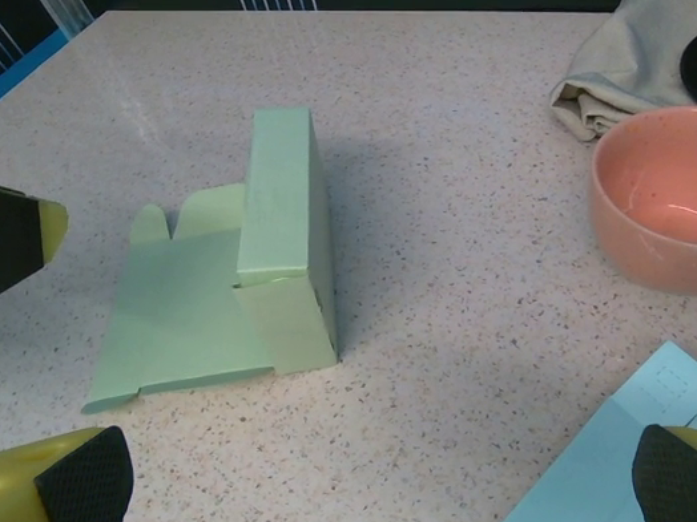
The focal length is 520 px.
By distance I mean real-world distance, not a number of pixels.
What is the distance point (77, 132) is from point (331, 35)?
316 mm

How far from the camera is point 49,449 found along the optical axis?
8.3cm

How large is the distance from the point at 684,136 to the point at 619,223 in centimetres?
9.5

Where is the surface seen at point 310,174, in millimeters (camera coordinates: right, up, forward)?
(-23, 53, 324)

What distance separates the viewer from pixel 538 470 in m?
0.279

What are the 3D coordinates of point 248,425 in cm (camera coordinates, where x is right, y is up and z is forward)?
(-6.4, -10.5, 33.6)

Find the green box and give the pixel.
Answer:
[233,270]

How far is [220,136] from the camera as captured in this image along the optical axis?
54.2cm

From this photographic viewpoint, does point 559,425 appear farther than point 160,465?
No

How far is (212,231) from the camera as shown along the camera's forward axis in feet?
1.472

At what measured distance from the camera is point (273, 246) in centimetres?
28.2

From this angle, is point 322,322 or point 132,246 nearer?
point 322,322

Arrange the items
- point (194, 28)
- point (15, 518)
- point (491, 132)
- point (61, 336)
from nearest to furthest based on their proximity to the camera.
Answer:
point (15, 518)
point (61, 336)
point (491, 132)
point (194, 28)

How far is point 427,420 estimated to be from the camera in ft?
1.021

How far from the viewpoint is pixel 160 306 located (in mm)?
416

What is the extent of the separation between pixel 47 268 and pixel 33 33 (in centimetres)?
53.0

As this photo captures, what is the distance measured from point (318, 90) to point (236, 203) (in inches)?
7.26

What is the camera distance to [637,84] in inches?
16.16
